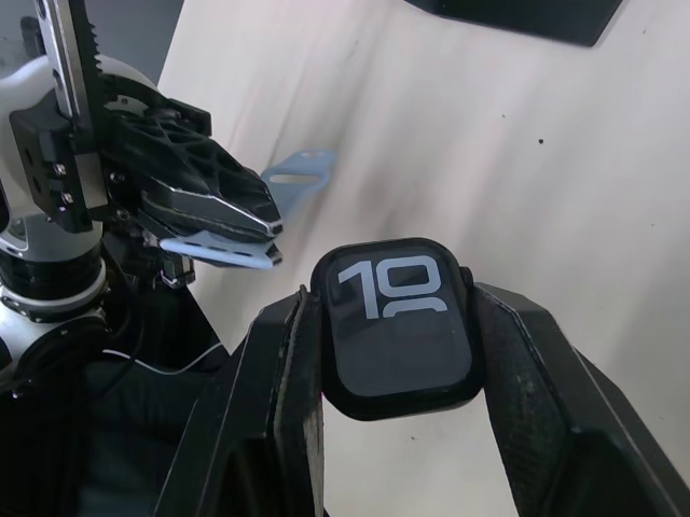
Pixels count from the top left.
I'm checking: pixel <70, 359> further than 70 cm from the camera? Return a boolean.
false

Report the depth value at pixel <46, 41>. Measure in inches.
approximately 4.5 in

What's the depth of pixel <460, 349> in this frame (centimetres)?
approximately 8.8 cm

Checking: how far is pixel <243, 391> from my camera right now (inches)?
approximately 2.4 in

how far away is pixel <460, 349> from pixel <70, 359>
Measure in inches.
approximately 12.4 in

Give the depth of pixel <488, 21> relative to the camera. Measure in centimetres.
approximately 19.2 cm

